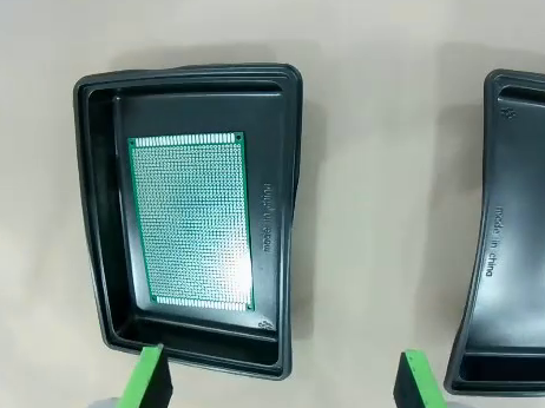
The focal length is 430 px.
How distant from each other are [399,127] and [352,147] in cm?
3.0

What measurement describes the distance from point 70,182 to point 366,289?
0.735 feet

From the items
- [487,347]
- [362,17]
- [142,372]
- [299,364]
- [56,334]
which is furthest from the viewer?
[56,334]

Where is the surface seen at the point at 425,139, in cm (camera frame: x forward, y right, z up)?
(22.8, 8.6, 3.8)

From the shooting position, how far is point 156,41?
24.9cm

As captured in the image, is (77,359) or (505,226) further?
(77,359)

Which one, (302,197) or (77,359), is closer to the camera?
(302,197)

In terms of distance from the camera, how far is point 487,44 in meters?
0.205

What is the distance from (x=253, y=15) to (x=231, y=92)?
1.89 inches

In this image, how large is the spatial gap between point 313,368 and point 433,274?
109 millimetres

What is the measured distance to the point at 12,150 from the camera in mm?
297

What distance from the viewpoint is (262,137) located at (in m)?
0.248

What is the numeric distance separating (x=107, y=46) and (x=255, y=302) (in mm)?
201

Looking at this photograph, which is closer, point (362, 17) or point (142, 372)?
point (142, 372)

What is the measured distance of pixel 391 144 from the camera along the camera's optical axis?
233 mm

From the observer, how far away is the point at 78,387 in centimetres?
35.0

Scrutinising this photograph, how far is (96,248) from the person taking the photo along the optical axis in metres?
0.263

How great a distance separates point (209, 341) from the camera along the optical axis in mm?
280

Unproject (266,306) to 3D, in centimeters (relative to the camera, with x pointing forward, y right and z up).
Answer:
(27.8, -0.4, -6.8)

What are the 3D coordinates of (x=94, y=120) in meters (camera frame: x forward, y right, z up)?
(0.247, -0.111, 0.054)

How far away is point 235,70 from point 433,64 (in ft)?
0.356

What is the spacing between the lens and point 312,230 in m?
0.257

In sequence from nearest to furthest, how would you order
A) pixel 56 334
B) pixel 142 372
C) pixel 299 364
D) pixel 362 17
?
pixel 142 372 < pixel 362 17 < pixel 299 364 < pixel 56 334
